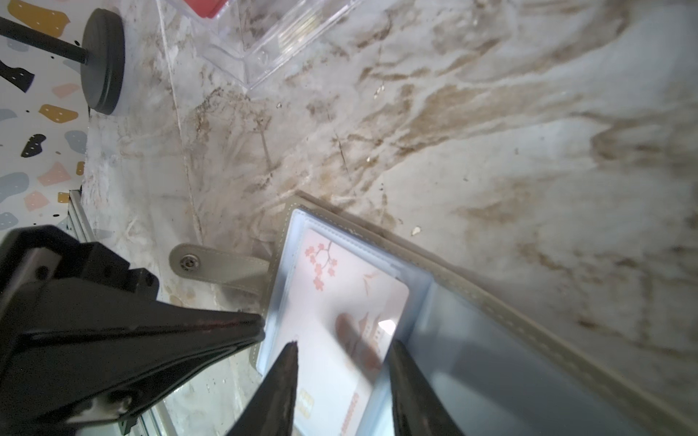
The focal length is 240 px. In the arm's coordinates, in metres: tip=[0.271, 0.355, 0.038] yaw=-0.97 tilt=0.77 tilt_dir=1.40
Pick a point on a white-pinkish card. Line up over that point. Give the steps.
White-pinkish card: at (345, 302)
Going straight down, the gripper lands at: (356, 347)
Error right in the image ≈ -0.006 m
Error up in the image ≈ 0.016 m
Image right, in the arm's axes = (cos(yaw), sin(yaw)) = (cos(-0.97), sin(-0.97)) = (0.565, -0.825)
Image up, in the arm's axes = (-sin(yaw), cos(yaw)) = (0.825, 0.565)
Move = error right × image right + error up × image up = -0.006 × (0.565, -0.825) + 0.016 × (0.825, 0.565) = (0.010, 0.014) m
Target = tip + move = (0.271, 0.355) + (0.010, 0.014) = (0.281, 0.369) m
Distance to move = √(0.010² + 0.014²) = 0.017 m
Lined up before moving (within 0.02 m)? 0.017 < 0.02, so yes
